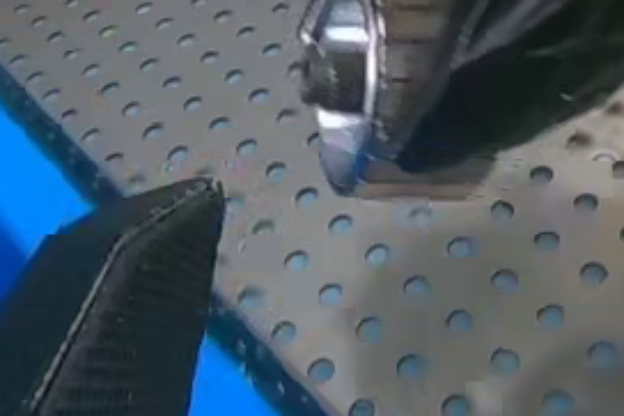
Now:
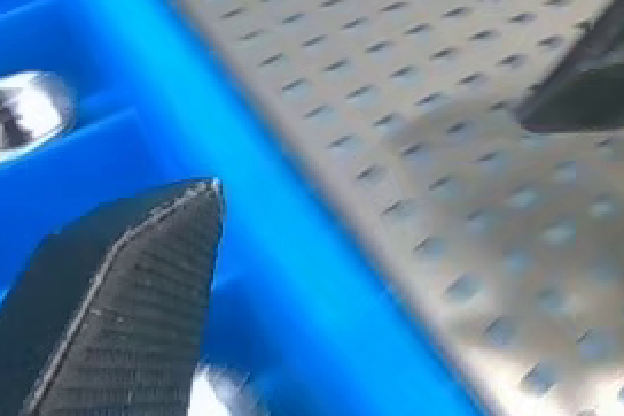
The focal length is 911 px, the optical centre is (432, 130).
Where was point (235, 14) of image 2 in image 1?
[114, 87]
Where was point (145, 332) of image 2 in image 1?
on the gripper
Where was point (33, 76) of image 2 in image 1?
out of view
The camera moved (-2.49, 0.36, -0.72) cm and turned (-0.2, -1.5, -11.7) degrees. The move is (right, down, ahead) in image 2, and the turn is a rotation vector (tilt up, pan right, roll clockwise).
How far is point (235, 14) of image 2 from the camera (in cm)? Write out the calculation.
In image 1: (114, 87)
Lens distortion: small
Corrected for the turn = (114, 87) rotated by (0.2, 1.5, 11.7) degrees = (156, 24)
Shift in x = 156 - 235 = -79 px
Pixels from centre = 156 - 432 = -276 px
Depth = (focal length × move right - pixels from centre × move ahead) / shift = (911 × (-2.49) - (-276) × (-0.72)) / (-79) = (-2268.39 - 198.72) / (-79) = -2467.11 / (-79) = 31.2 cm
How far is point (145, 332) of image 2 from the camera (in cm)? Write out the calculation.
In image 1: it moves with the camera, so can't triangulate
Depth ≈ 8.1 cm
